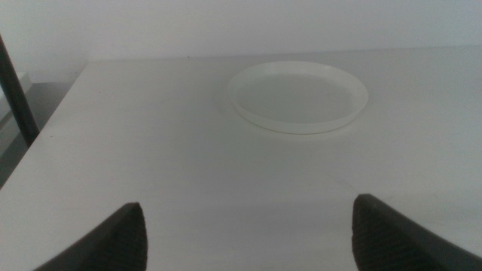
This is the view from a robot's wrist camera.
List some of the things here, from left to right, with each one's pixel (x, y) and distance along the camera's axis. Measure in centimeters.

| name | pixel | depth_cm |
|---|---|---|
| black metal pole | [11, 86] | 37.4 |
| white round plate | [293, 97] | 47.7 |

